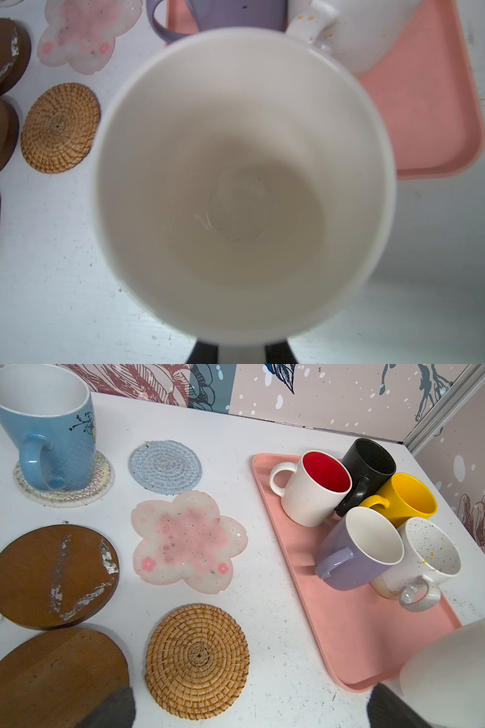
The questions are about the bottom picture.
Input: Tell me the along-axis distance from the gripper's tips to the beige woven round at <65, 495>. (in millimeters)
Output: Around 241 mm to go.
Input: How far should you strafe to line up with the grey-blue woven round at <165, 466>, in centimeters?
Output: About 12.3 cm left.
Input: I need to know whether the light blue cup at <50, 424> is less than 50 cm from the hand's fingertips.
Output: yep
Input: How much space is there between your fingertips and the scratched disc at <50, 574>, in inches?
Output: The scratched disc at <50, 574> is 10.0 in away.
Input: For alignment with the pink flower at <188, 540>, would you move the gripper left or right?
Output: Left, no doubt.
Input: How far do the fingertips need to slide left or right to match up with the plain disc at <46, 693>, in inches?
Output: 6.5 in left or so.
